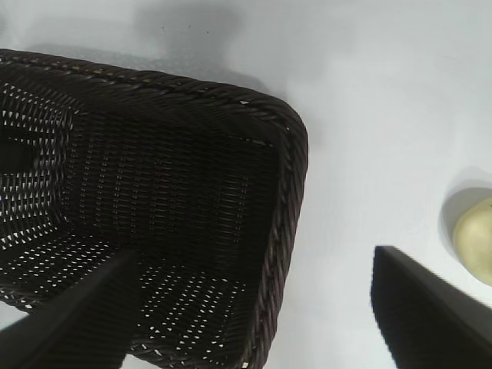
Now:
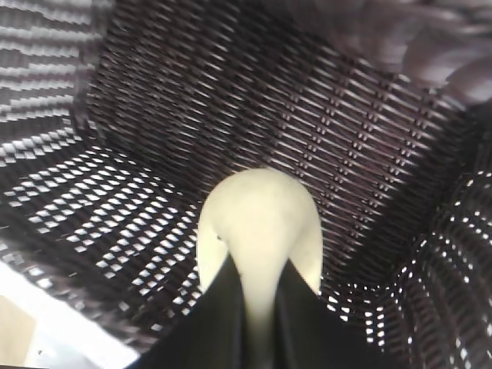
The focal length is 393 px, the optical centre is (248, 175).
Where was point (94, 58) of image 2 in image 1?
[65, 174]
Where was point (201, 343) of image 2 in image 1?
on the gripper
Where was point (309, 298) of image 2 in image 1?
on the gripper
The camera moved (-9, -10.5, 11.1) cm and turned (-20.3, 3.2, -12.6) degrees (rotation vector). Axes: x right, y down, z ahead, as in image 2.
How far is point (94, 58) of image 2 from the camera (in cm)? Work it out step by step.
In image 1: (65, 174)
Lens distortion: small
With the camera's turn undone = (65, 174) rotated by (20.3, -3.2, 12.6) degrees = (41, -22)
Shift in y = -22 - 58 = -80 px
Pixels from centre = -22 - 175 = -197 px
Depth = (focal length * move down - pixels from centre * move ahead) / shift = (393 * (-10.5) - (-197) * 11.1) / (-80) = (-4126.5 - (-2186.7)) / (-80) = -1939.8 / (-80) = 24.2 cm
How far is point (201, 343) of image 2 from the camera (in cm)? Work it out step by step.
In image 1: it moves with the camera, so can't triangulate
Depth by eye: about 7.1 cm
